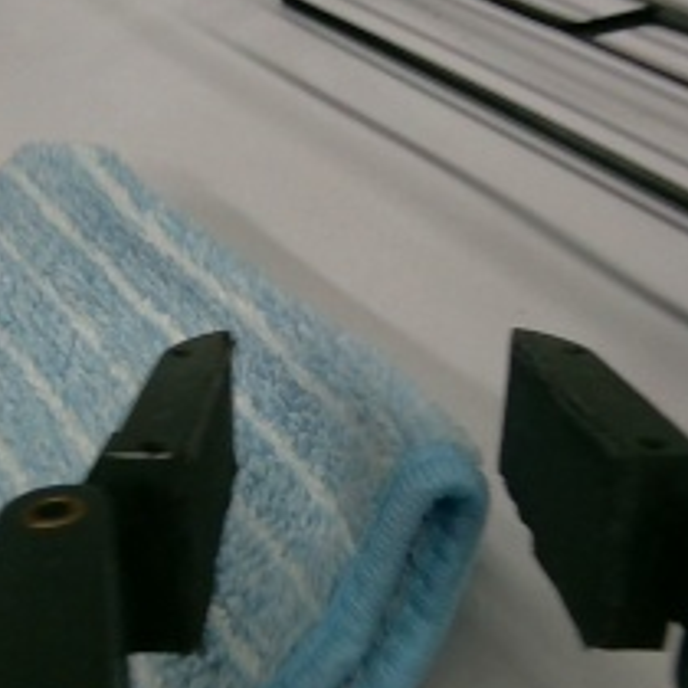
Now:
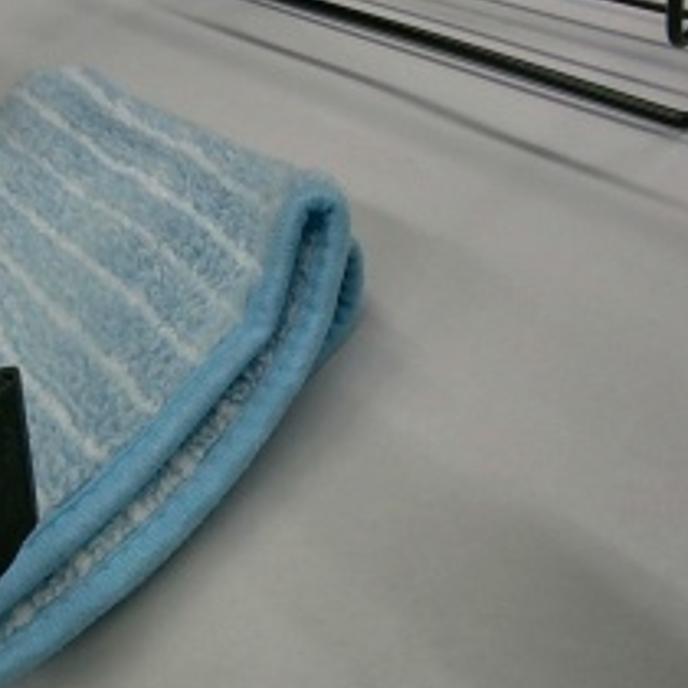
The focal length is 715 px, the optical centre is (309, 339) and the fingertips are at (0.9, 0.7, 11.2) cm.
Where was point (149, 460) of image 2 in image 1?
out of view
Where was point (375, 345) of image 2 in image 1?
[483, 611]
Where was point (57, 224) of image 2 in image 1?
[62, 389]
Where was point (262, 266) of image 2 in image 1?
[355, 540]
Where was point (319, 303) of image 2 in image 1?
[432, 608]
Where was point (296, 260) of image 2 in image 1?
[408, 555]
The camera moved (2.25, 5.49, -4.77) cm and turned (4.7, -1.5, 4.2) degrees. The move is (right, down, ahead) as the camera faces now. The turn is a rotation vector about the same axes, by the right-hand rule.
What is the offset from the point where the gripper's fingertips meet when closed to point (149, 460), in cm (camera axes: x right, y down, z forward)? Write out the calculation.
Same point in image 1: out of view, so can't triangulate
Depth ≈ 14.0 cm
Right of the camera = (x − centre x) × depth ÷ focal length = (149 − 309) × 14.0 ÷ 715 = -3.1 cm
Down from the camera = (y − centre y) × depth ÷ focal length = (460 − 339) × 14.0 ÷ 715 = 2.4 cm
From the fingertips = (right, down, depth) − fingertips = (-3.1, 2.4, 14.0) − (0.9, 0.7, 11.2) = (-4.0, 1.7, 2.8) cm
Between the fingers? no
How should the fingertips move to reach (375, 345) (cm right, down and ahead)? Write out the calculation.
Same point in image 1: (483, 611)
Lens distortion: small
With the camera's turn undone = (483, 611) rotated by (-4.7, 1.5, -4.2) degrees = (532, 668)
Parallax in y = 668 − 345 = 323 px
Pixels from centre = 668 − 339 = 329 px
Depth = (focal length × move down − pixels from centre × move ahead) ÷ parallax = (715 × 5.49 − 329 × (-4.77)) ÷ 323 = (3925.35 − (-1569.33)) ÷ 323 = 5494.68 ÷ 323 = 17.0 cm
Right of the camera = (x − centre x) × depth ÷ focal length = (375 − 309) × 17.0 ÷ 715 = 1.6 cm
Down from the camera = (y − centre y) × depth ÷ focal length = (345 − 339) × 17.0 ÷ 715 = 0.1 cm
From the fingertips = (right, down, depth) − fingertips = (1.6, 0.1, 17.0) − (0.9, 0.7, 11.2) = (0.7, -0.6, 5.8) cm
Between the fingers? no
